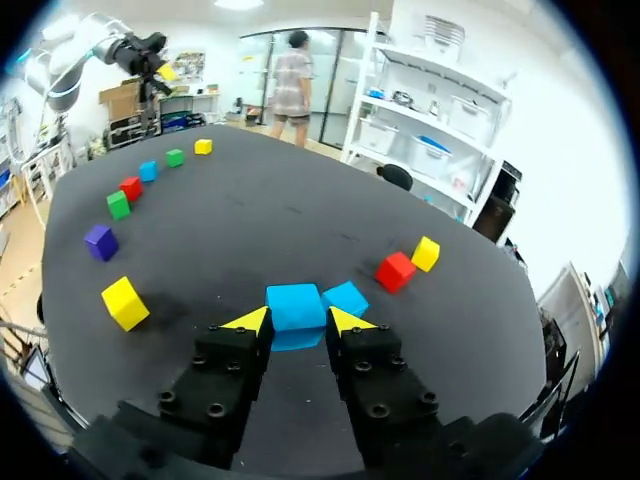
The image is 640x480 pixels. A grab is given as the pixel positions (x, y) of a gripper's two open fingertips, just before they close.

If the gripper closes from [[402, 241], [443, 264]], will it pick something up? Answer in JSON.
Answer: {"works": true}

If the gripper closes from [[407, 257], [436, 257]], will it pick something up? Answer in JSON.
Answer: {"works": true}

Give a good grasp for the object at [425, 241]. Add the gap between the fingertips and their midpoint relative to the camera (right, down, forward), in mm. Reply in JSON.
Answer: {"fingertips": [[408, 248], [437, 266]], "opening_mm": 52, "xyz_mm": [166, 35, 267]}

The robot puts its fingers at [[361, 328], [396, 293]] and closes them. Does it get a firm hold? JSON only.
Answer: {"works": false, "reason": "finger_hits_object"}

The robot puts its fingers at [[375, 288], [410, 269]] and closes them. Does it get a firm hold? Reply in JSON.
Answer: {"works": true}

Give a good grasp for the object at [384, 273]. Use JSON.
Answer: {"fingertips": [[375, 259], [413, 295]]}

